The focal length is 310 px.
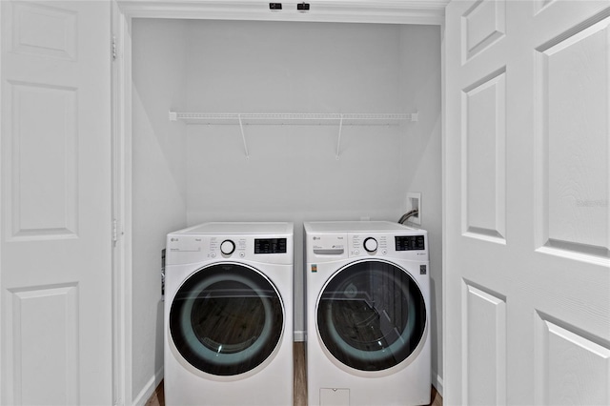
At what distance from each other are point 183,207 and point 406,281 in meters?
1.61

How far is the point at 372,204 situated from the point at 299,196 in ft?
1.85

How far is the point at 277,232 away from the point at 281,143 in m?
0.88

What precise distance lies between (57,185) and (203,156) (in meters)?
1.21

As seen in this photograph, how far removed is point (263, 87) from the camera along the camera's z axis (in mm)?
2350

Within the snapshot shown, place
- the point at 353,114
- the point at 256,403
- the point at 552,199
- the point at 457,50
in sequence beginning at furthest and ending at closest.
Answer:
the point at 353,114
the point at 256,403
the point at 457,50
the point at 552,199

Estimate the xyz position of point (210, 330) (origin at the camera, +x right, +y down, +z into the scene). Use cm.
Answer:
(-49, 66, 160)

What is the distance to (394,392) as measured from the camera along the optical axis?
1639 mm

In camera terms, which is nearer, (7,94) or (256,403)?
(7,94)

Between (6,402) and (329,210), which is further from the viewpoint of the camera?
(329,210)

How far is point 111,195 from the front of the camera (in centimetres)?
130

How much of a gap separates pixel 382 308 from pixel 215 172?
1521mm

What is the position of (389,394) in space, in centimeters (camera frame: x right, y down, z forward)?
(45, 101, 164)

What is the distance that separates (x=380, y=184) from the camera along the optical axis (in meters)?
2.40

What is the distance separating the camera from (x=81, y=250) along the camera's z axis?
1218 mm

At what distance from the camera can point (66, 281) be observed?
1.20 metres

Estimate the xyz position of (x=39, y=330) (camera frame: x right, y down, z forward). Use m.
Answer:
(-1.00, 0.48, 1.17)

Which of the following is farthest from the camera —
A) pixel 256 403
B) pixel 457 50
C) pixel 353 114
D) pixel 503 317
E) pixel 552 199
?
pixel 353 114

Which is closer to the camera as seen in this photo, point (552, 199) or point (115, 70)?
point (552, 199)

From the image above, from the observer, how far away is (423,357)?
165cm

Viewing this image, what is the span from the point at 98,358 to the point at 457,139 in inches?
67.0

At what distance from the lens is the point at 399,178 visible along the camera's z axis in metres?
2.40

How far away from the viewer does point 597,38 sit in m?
0.72
